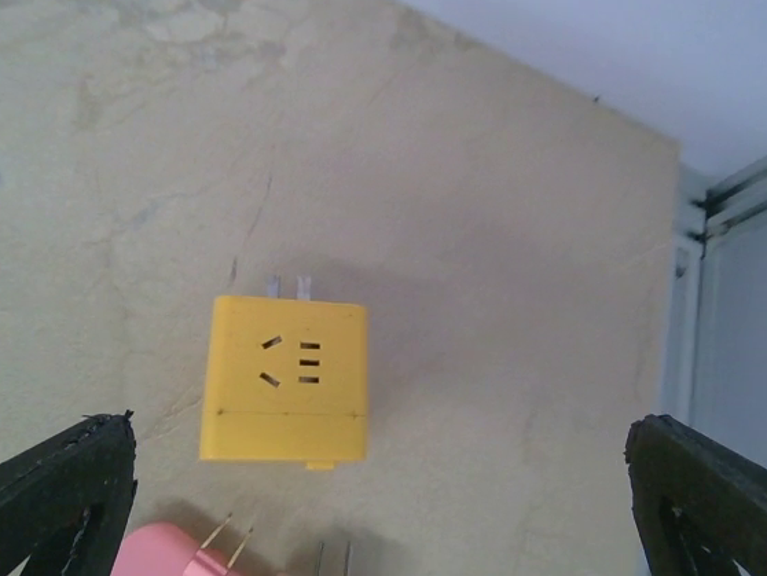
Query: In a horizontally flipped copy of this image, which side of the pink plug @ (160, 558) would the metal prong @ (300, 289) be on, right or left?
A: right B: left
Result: B: left
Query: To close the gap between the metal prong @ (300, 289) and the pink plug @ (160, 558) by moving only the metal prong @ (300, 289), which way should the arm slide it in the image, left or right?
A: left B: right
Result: A: left
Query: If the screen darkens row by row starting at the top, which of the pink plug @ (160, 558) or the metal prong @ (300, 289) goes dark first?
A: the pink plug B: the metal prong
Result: B: the metal prong
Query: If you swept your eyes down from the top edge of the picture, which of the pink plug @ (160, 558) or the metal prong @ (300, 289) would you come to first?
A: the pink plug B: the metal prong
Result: B: the metal prong
